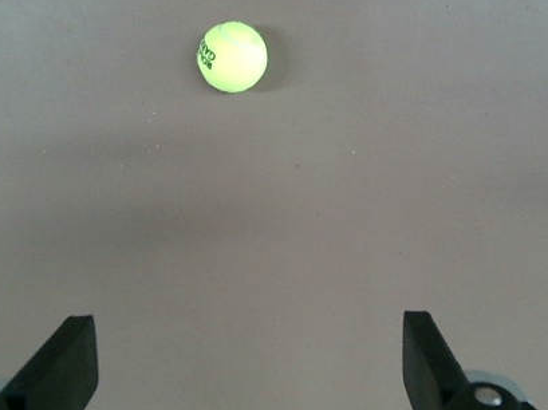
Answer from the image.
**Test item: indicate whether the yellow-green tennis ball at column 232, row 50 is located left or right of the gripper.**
left

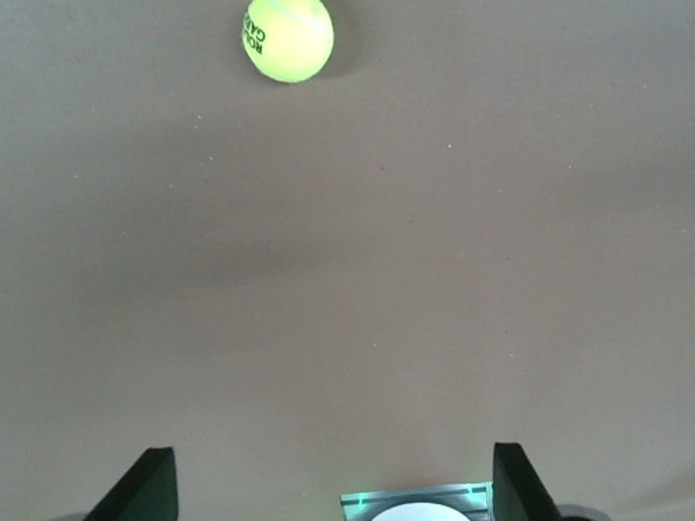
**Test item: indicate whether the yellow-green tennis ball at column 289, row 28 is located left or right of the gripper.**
left

